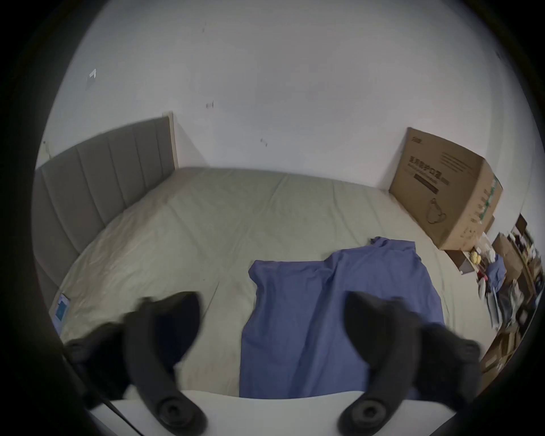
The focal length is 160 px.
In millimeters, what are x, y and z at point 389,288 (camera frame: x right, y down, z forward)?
(320, 192, 341)

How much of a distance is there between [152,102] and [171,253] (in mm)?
1027

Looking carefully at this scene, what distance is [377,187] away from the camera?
98.3cm

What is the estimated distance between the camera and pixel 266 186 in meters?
0.755

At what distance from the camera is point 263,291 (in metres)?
0.329

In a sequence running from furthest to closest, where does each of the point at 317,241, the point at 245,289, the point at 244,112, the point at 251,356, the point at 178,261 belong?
the point at 244,112, the point at 317,241, the point at 178,261, the point at 245,289, the point at 251,356

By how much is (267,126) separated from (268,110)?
0.096 metres

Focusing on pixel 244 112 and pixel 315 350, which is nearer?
pixel 315 350

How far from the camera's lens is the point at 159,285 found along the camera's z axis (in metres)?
0.296

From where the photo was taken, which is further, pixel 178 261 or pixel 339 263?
pixel 339 263

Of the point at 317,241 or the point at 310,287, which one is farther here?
the point at 317,241

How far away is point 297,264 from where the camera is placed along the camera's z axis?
39.4 centimetres

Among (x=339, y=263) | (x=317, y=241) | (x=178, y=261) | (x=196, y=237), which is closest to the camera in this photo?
(x=178, y=261)

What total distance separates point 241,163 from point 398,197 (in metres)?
1.062

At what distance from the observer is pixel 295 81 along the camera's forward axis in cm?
64.8

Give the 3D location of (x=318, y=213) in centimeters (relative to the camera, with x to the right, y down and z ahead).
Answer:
(17.7, -1.9, 60.6)

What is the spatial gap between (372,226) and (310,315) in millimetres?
467

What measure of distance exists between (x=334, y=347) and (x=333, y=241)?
1.048 feet

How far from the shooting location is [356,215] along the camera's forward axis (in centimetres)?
62.9

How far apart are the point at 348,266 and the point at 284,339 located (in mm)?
256

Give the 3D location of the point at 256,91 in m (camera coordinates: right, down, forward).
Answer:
(-0.087, -0.687, 0.691)

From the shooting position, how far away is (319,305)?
1.015ft

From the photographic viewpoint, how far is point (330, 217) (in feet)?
1.954
